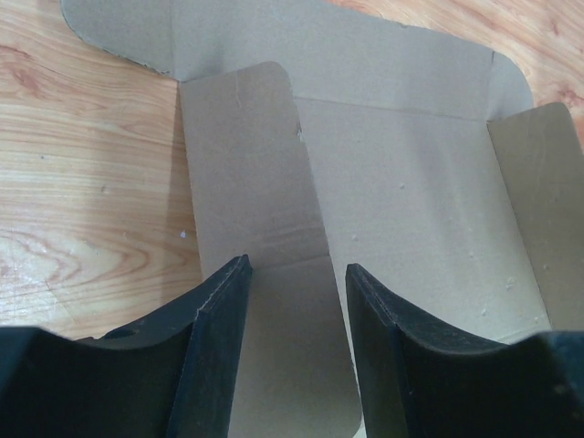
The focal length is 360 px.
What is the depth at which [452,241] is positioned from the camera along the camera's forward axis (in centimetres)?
24.5

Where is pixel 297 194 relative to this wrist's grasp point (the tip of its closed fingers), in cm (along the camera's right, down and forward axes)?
(0.1, -3.0, 0.2)

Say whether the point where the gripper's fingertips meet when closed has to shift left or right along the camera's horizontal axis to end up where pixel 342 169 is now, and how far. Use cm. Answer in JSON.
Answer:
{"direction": "right", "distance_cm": 2.8}

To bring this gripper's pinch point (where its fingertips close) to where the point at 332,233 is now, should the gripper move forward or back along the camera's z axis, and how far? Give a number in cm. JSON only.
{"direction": "forward", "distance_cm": 5.5}

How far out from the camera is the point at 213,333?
0.301 feet

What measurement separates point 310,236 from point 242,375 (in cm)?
6.1

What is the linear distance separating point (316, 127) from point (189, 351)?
167 millimetres

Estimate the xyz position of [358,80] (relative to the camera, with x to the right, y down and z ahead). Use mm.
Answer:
(39, -92, 231)

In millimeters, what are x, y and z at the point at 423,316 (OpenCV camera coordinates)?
(32, 24, 89)

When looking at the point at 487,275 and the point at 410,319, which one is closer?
the point at 410,319

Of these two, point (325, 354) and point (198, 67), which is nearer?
point (325, 354)

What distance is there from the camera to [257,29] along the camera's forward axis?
198mm

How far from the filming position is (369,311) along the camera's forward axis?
98 mm

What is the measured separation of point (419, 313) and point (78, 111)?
164 mm

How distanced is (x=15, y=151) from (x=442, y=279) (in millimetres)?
237

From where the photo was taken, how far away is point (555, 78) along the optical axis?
354 millimetres

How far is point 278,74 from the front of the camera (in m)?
0.164

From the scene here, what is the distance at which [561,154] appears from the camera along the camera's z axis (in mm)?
270

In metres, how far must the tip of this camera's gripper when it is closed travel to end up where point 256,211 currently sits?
0.029

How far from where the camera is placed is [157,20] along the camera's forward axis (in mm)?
173

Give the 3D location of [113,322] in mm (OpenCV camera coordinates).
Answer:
(-88, 48, 169)

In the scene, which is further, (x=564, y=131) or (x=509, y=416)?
(x=564, y=131)

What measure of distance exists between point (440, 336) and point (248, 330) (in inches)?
3.44

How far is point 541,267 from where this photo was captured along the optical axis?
26.9cm

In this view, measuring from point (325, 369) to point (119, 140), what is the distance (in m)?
0.137

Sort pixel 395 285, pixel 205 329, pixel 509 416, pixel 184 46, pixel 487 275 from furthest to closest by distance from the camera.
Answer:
pixel 487 275
pixel 395 285
pixel 184 46
pixel 205 329
pixel 509 416

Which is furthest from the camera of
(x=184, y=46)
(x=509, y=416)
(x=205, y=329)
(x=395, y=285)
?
(x=395, y=285)
